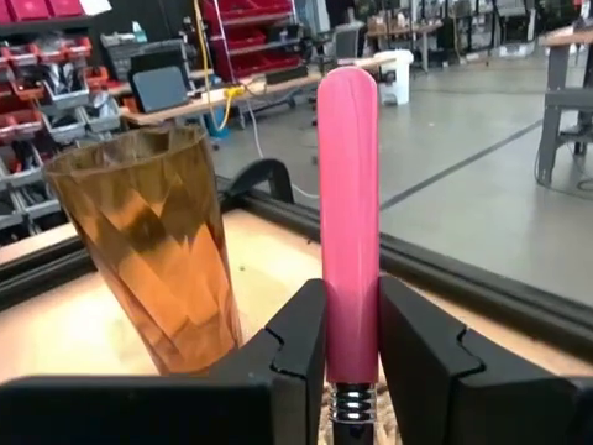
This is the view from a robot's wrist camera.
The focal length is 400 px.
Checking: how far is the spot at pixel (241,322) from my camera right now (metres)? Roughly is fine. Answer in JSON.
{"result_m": 0.32}

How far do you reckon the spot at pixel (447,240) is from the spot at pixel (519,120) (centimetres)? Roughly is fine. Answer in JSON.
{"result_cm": 234}

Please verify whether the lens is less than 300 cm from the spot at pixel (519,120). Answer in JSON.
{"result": false}

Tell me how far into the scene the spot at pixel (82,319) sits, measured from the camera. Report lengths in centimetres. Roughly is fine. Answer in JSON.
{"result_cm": 36}

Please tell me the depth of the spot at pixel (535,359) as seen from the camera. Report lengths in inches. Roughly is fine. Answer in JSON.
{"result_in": 9}

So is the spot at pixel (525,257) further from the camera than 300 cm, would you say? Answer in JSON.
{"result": false}

